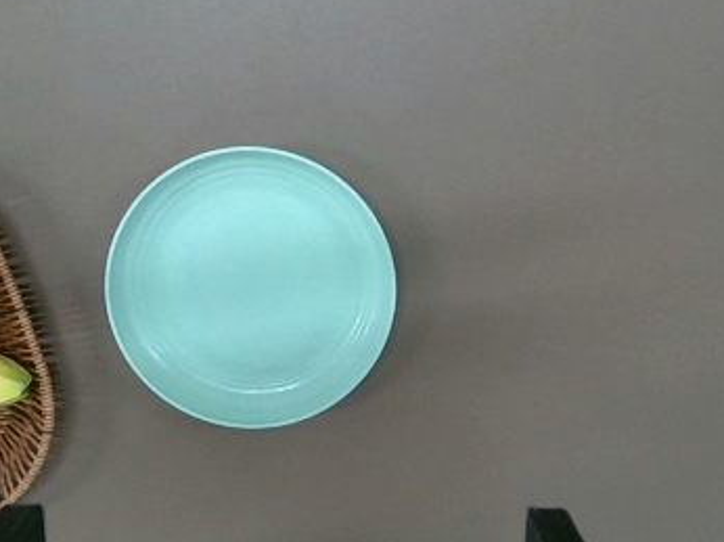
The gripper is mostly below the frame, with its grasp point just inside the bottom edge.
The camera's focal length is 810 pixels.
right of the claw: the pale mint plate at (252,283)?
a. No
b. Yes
a. No
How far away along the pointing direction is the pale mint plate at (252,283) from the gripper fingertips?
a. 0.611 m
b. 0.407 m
b. 0.407 m
